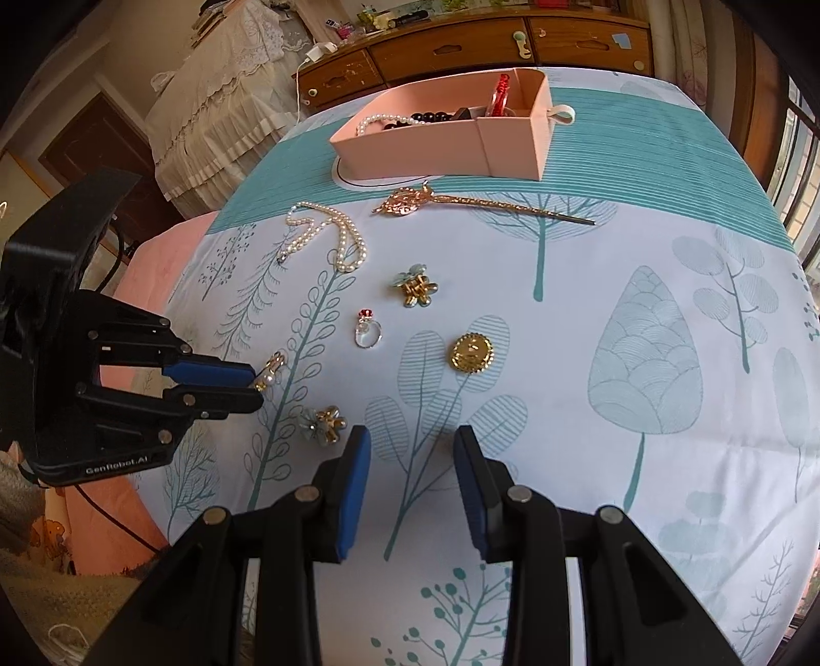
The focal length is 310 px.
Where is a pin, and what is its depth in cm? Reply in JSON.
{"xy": [416, 287], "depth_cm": 16.7}
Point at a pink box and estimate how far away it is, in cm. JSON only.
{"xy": [505, 146], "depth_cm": 16.3}
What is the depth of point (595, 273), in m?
0.14
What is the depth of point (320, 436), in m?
0.16
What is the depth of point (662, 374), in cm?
10.6
